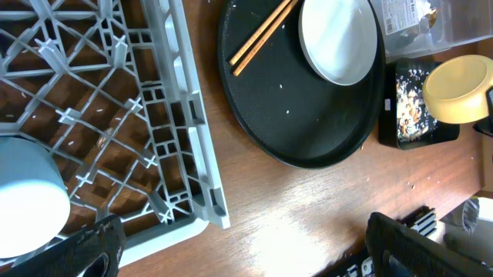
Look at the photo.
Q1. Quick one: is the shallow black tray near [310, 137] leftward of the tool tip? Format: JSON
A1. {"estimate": false}

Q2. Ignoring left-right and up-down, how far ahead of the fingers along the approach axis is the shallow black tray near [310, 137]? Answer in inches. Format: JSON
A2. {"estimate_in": 12.8}

